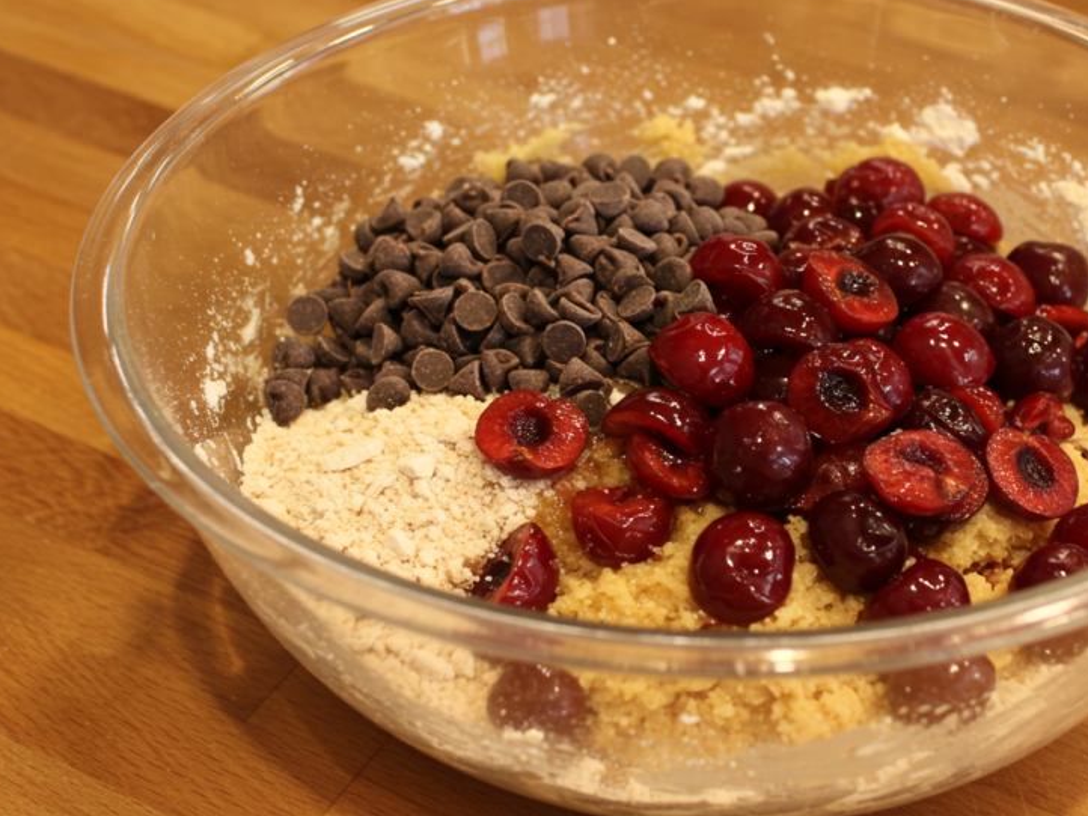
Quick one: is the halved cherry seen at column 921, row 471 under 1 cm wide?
no

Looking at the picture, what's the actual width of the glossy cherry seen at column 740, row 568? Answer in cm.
Something like 2.1 cm.

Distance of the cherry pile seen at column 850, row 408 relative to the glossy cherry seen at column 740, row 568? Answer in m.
I'd say 0.045 m.

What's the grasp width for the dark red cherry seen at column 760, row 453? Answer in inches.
Looks like 0.8 in.

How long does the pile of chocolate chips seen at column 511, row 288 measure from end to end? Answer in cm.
Looks like 11.3 cm.

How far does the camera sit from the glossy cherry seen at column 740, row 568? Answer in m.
It's 0.242 m away.

